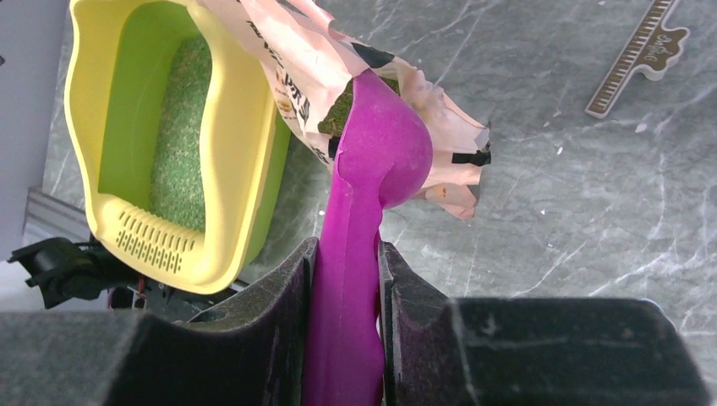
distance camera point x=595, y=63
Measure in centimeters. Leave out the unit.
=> 37.5
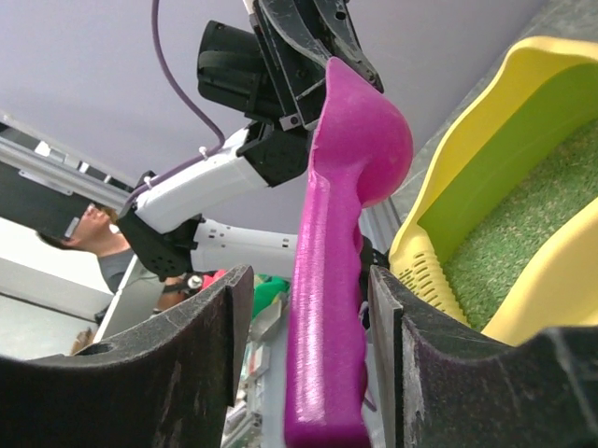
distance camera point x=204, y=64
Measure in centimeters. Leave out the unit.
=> 36.4
